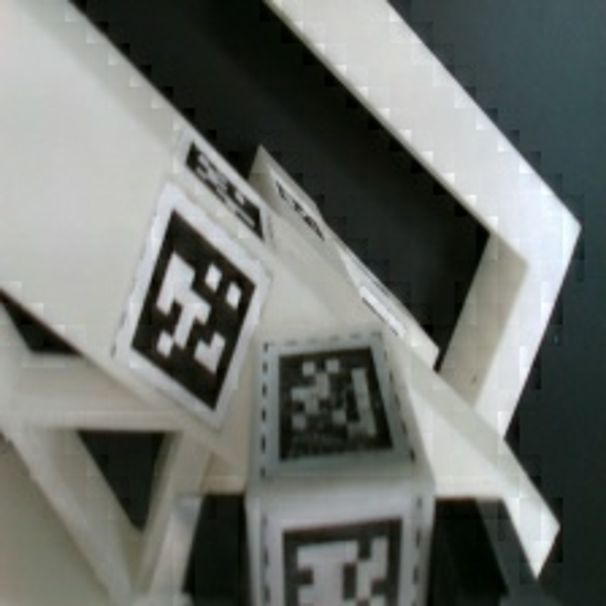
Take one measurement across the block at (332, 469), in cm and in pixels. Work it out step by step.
Real size ≈ 2.7 cm
Opposite edges: (252, 469), (426, 469)
Size in pixels = 426 − 252 = 174 px
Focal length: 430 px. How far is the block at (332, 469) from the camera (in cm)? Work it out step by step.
Distance = focal length × real size ÷ size in pixels = 430 × 2.7 ÷ 174 = 6.7 cm
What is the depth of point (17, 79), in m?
0.078
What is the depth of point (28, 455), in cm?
10.0
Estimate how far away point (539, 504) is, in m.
0.118
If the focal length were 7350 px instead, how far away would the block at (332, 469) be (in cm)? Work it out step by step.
Distance = focal length × real size ÷ size in pixels = 7350 × 2.7 ÷ 174 = 114.1 cm
